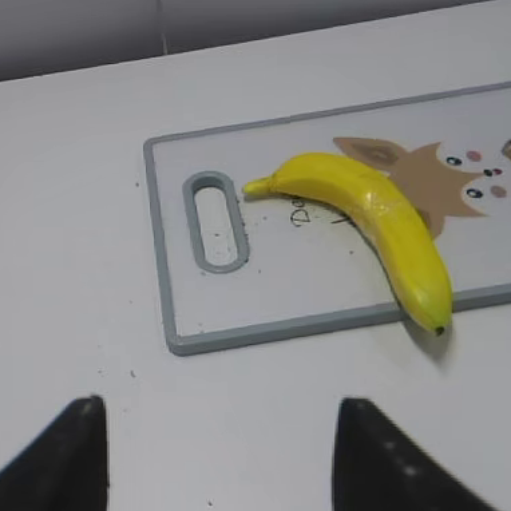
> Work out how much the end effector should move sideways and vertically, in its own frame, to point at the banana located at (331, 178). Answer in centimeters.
It's 8.7 centimeters to the right and 3.5 centimeters down.
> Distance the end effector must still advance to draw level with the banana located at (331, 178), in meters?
0.372 meters more.
